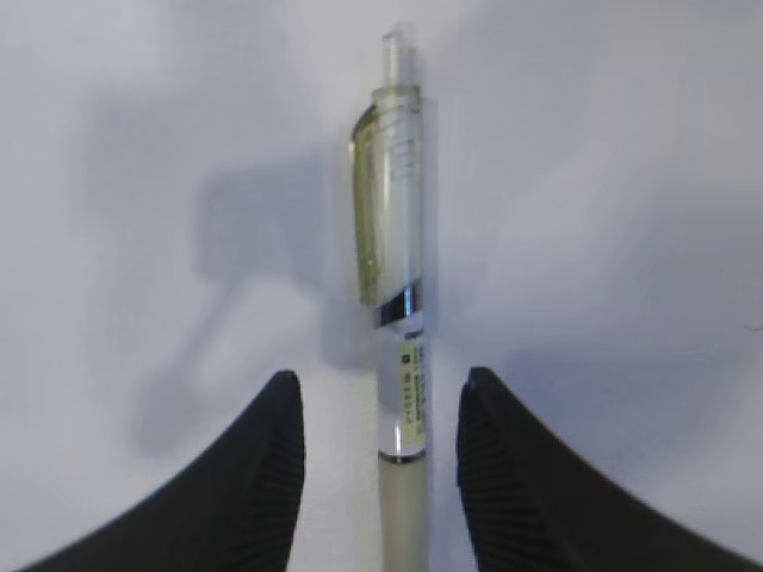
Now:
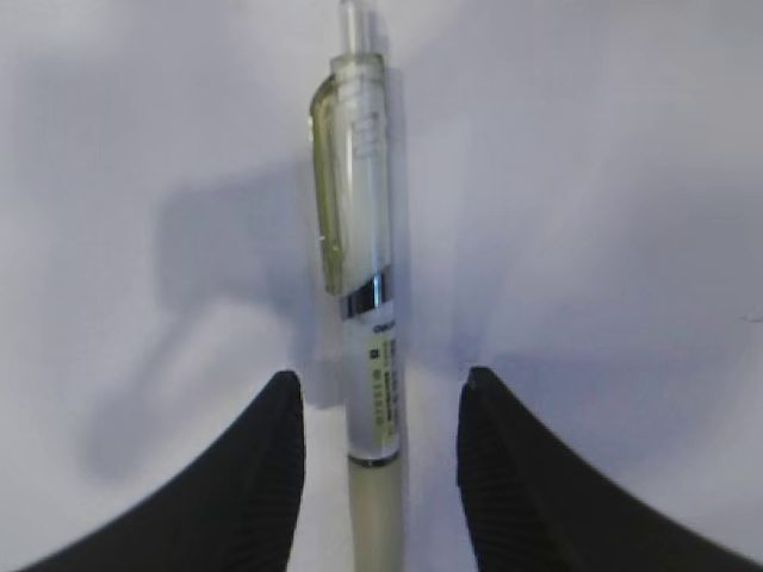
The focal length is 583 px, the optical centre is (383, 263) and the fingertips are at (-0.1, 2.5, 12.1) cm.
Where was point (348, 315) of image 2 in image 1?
[381, 323]
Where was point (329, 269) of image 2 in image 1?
[365, 283]
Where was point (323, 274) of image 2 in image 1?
[359, 285]
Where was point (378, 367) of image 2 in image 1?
[409, 371]
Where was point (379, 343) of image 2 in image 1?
[410, 349]
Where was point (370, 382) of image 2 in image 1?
[401, 385]
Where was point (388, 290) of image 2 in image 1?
[418, 300]
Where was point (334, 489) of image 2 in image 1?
[366, 483]
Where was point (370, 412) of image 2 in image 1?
[400, 413]
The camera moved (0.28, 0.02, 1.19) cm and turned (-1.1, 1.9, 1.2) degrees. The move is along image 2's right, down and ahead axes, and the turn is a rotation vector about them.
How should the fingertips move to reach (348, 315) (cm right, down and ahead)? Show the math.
In image 1: (381, 323)
Lens distortion: small
Without the rotation = (381, 323) rotated by (1.1, -1.9, -1.2) degrees = (363, 312)
Parallax in x = 363 − 348 = 15 px
Pixels from centre = 363 − 383 = -20 px
Depth = (focal length × move right − pixels from centre × move ahead) ÷ parallax = (583 × 0.28 − (-20) × 1.19) ÷ 15 = (163.24 − (-23.8)) ÷ 15 = 187.04 ÷ 15 = 12.5 cm
Right of the camera = (x − centre x) × depth ÷ focal length = (348 − 383) × 12.5 ÷ 583 = -0.8 cm
Down from the camera = (y − centre y) × depth ÷ focal length = (315 − 263) × 12.5 ÷ 583 = 1.1 cm
Offset = (right, down, depth) − fingertips = (-0.8, 1.1, 12.5) − (-0.1, 2.5, 12.1) = (-0.7, -1.4, 0.4) cm
Between the fingers? maybe
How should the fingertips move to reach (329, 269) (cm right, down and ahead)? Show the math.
In image 1: (365, 283)
Lens distortion: small
Without the rotation = (365, 283) rotated by (1.1, -1.9, -1.2) degrees = (346, 272)
Parallax in x = 346 − 329 = 17 px
Pixels from centre = 346 − 383 = -37 px
Depth = (focal length × move right − pixels from centre × move ahead) ÷ parallax = (583 × 0.28 − (-37) × 1.19) ÷ 17 = (163.24 − (-44.03)) ÷ 17 = 207.27 ÷ 17 = 12.2 cm
Right of the camera = (x − centre x) × depth ÷ focal length = (329 − 383) × 12.2 ÷ 583 = -1.1 cm
Down from the camera = (y − centre y) × depth ÷ focal length = (269 − 263) × 12.2 ÷ 583 = 0.1 cm
Offset = (right, down, depth) − fingertips = (-1.1, 0.1, 12.2) − (-0.1, 2.5, 12.1) = (-1.0, -2.4, 0.1) cm
Between the fingers? no
